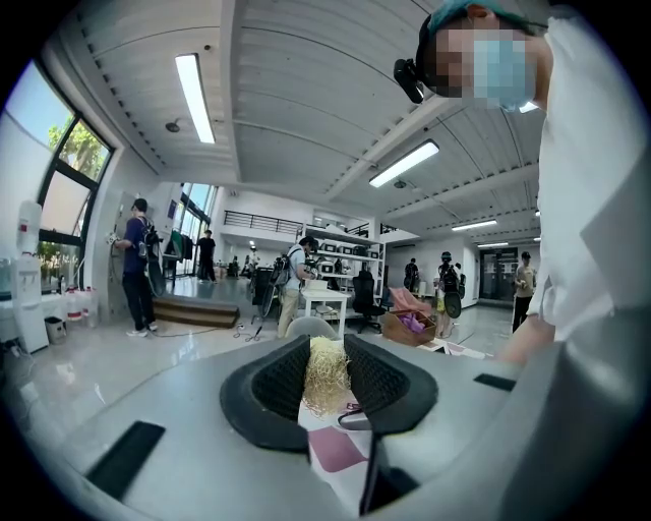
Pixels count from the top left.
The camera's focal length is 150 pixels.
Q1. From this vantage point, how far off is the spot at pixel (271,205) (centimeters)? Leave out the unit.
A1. 533

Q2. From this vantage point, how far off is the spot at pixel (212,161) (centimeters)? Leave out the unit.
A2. 221

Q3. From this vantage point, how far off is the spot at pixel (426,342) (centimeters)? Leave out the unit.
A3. 57

